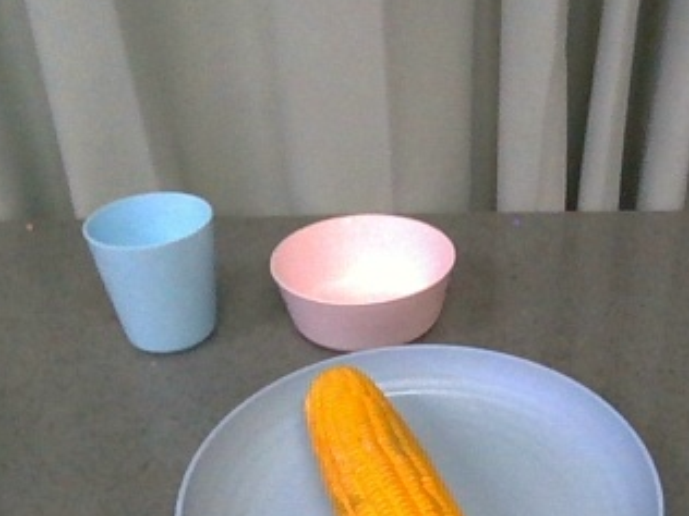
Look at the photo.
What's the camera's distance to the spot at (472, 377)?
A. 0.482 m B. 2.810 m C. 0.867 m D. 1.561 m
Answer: A
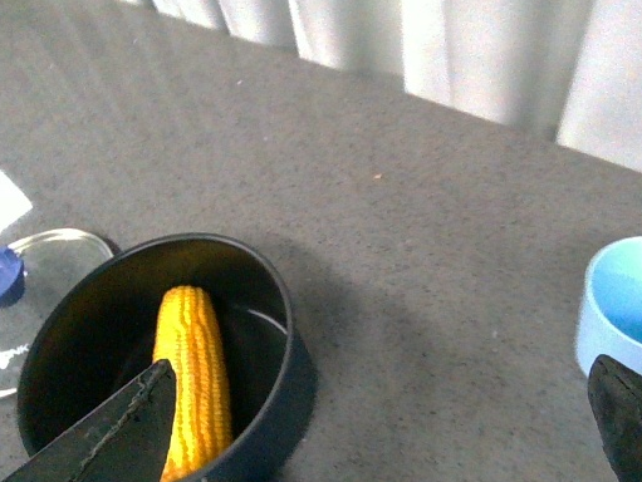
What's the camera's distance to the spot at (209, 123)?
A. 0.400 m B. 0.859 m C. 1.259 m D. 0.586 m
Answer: D
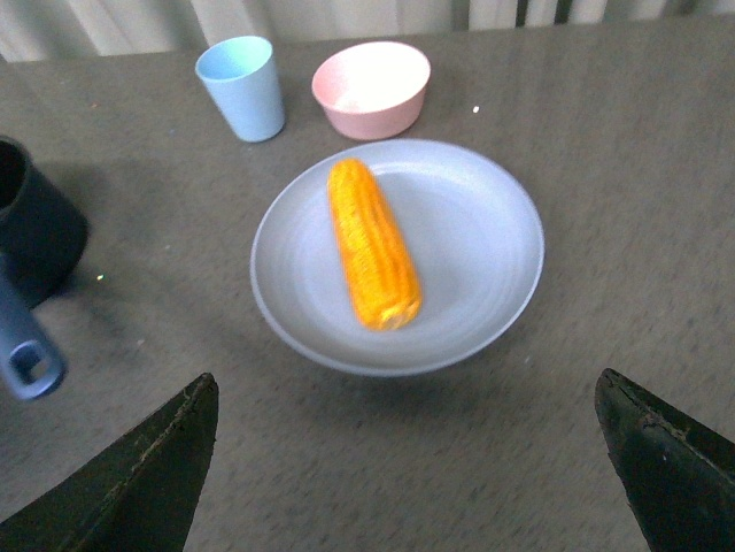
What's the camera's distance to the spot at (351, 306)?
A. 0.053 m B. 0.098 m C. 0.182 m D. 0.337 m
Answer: D
